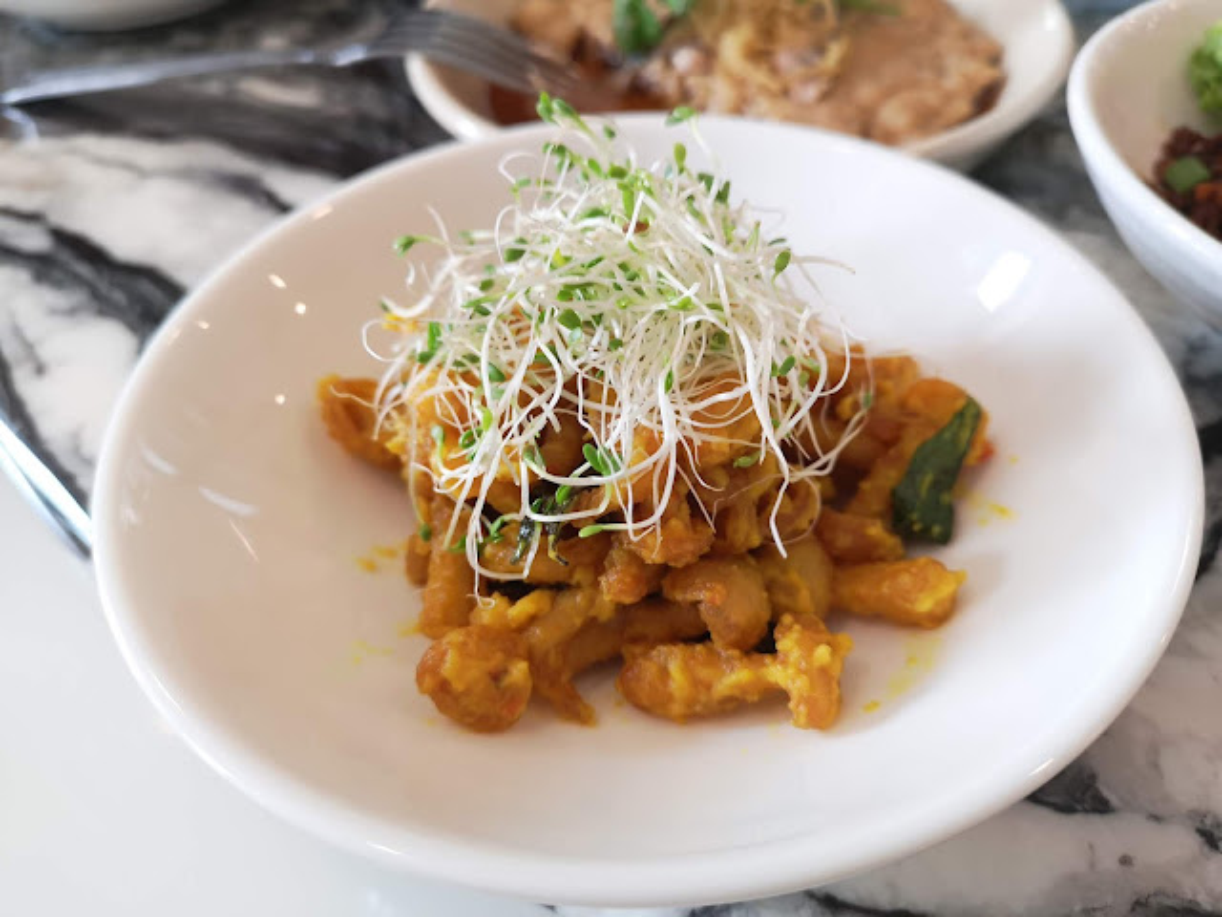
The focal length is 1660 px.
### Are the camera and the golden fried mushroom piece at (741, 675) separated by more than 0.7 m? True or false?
False.

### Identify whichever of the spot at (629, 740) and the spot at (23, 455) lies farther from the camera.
The spot at (23, 455).

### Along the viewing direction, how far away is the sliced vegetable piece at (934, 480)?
0.353 m.

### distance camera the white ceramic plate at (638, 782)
0.314 m.

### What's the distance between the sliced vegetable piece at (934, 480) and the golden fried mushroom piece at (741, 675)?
0.066 m.

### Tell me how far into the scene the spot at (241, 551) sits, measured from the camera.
0.346 m.

